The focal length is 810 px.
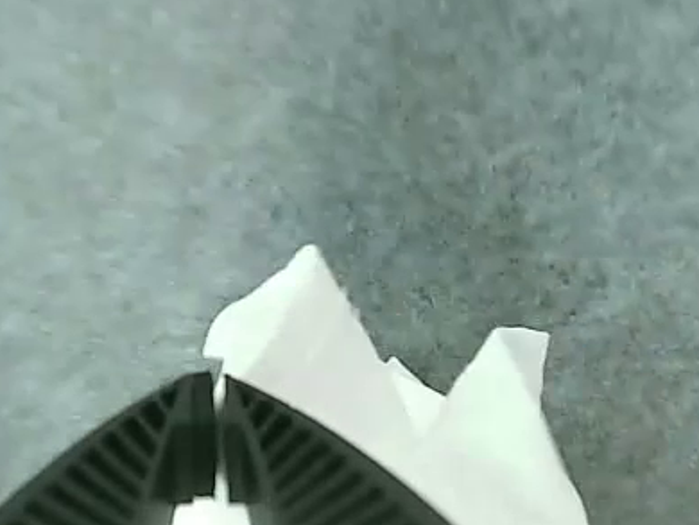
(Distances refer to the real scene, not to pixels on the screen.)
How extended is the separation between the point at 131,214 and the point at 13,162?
61mm

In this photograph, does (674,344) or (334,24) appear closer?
(674,344)

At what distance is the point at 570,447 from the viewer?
28.6 centimetres

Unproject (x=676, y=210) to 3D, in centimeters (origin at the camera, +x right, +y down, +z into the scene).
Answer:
(11.1, -1.8, 29.1)

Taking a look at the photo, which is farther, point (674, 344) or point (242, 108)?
point (242, 108)

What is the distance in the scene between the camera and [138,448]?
0.11 meters

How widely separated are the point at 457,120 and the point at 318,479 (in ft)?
0.73

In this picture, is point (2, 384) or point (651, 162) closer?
point (651, 162)

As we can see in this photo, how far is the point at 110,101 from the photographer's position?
12.98 inches

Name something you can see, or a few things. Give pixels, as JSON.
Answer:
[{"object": "white shirt", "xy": [411, 438]}]

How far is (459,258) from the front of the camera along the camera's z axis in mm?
300

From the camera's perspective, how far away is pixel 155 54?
32.8 centimetres

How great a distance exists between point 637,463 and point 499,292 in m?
0.07

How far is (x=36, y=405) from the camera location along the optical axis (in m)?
0.32

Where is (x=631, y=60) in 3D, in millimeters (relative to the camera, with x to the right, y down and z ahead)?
(99, -72, 299)

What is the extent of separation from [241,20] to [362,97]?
0.06 m

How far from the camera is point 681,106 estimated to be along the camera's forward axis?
295 millimetres

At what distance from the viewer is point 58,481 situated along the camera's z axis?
0.325ft
